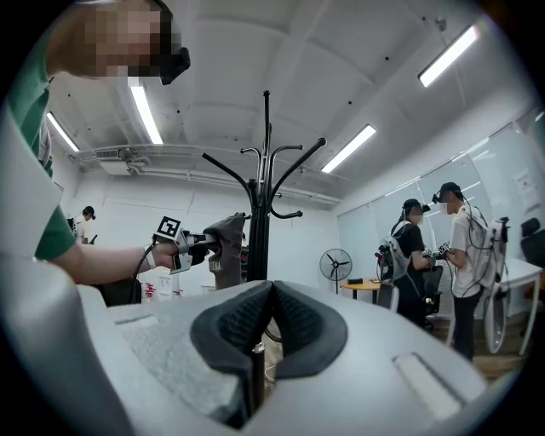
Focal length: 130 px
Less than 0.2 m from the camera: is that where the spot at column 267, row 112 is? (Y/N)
N
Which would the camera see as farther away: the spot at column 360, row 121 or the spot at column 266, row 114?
The spot at column 360, row 121
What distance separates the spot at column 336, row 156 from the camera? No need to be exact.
2.0 m
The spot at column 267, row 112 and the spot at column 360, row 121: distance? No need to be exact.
3.0 m
